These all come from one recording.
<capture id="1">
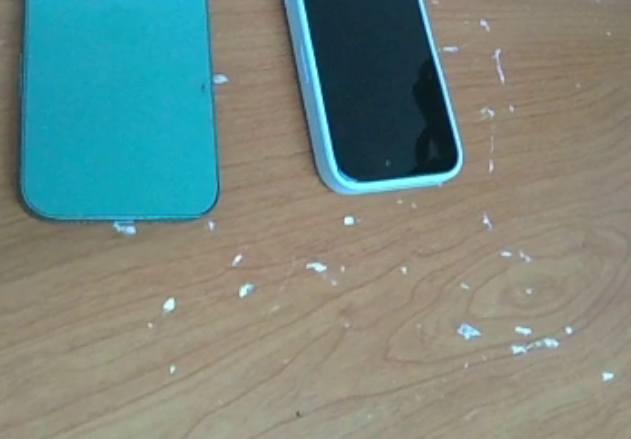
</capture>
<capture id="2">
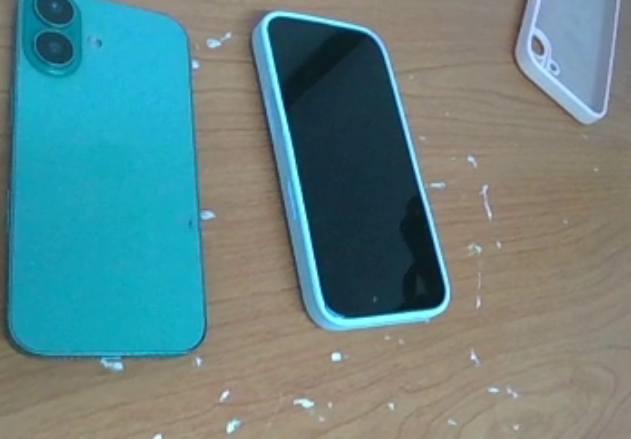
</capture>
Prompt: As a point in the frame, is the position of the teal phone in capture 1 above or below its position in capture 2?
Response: above

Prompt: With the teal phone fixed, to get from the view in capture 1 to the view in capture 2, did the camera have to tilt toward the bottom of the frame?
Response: no

